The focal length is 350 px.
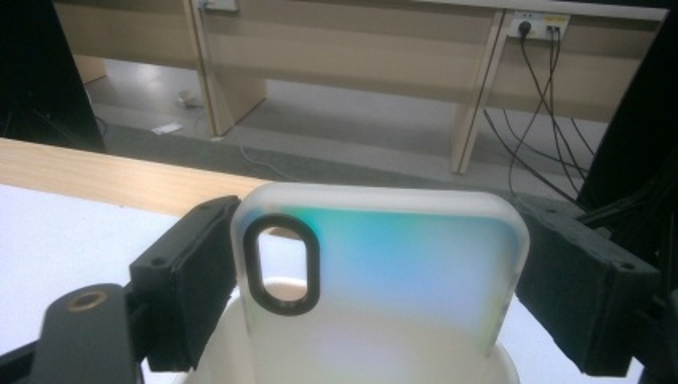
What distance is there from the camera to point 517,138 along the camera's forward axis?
1.69 metres

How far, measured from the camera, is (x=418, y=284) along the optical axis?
0.08m

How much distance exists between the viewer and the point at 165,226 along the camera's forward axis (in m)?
0.29

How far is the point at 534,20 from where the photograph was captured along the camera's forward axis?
1151 mm

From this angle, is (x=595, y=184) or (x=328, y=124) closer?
(x=595, y=184)

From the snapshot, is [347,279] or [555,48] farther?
[555,48]

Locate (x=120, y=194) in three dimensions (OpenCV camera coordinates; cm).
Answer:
(-22.3, 0.2, 35.4)

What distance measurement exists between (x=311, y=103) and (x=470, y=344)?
2150mm

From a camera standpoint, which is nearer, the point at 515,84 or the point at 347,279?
the point at 347,279

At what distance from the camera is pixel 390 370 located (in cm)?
9.2

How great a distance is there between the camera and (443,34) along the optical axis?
1271 mm

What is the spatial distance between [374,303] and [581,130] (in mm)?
1790

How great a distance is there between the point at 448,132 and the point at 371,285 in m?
1.97

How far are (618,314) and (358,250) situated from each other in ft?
0.17

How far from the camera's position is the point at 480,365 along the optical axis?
0.09 m

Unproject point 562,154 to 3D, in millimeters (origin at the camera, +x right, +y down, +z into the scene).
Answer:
(997, -170, 1545)

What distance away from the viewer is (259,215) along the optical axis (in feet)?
0.23

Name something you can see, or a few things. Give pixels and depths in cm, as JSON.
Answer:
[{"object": "translucent phone case", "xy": [384, 264], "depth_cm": 7.6}]
